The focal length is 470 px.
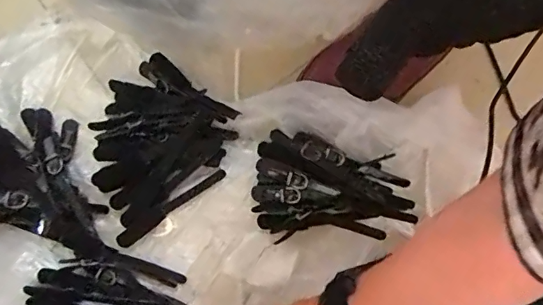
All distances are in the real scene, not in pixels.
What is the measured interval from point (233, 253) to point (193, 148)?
0.400ft

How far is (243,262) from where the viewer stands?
50.5cm

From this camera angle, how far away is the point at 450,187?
47.6cm

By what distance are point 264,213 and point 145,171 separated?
13.6cm

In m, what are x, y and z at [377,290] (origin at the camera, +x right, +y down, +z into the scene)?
(0.076, 0.098, 0.334)

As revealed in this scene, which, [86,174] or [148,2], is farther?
[86,174]

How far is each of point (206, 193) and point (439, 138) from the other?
25.2cm

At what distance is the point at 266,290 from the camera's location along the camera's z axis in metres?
0.491

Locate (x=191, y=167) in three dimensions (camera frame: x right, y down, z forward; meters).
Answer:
(-0.087, 0.016, 0.512)

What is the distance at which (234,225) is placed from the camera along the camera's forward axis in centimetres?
51.6

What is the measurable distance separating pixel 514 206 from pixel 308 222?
0.266 m

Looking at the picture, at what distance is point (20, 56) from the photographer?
541 mm

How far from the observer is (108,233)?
0.510m

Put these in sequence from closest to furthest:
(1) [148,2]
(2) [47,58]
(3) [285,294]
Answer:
(1) [148,2]
(3) [285,294]
(2) [47,58]

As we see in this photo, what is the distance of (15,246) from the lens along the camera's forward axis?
19.43 inches

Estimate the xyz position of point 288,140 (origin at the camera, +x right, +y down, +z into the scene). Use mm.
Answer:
(18, -13, 486)

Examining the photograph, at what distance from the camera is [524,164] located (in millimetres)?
249

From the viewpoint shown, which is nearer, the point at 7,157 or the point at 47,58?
the point at 7,157

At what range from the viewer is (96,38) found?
55.6 centimetres

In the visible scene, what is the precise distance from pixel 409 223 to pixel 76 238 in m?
0.356

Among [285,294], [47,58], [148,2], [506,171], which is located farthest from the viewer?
[47,58]

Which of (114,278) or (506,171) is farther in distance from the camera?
(114,278)

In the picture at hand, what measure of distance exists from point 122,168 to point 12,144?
11.4 cm
